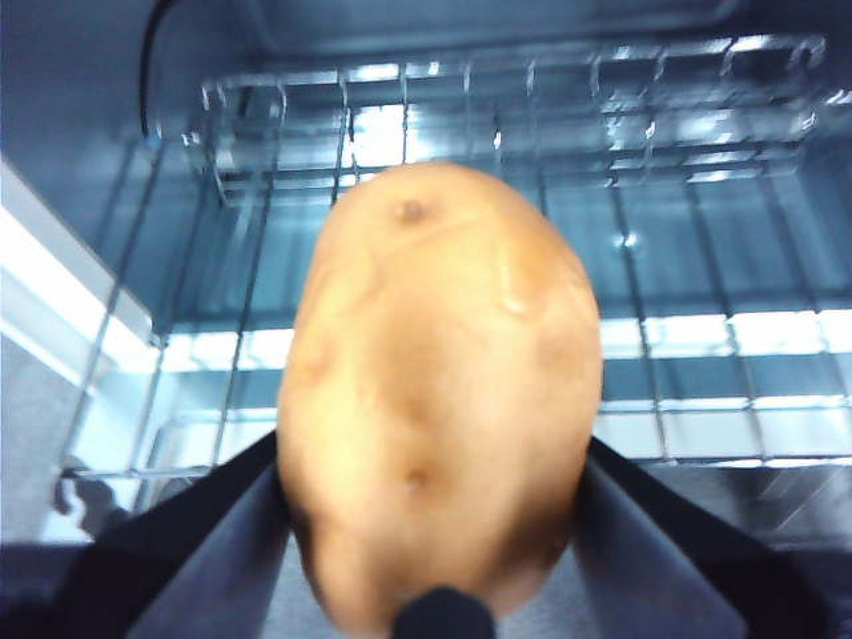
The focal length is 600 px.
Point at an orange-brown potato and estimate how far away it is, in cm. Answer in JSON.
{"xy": [442, 401], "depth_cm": 8.4}
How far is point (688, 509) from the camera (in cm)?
9.4
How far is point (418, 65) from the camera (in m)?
0.290
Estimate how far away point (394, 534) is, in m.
0.085
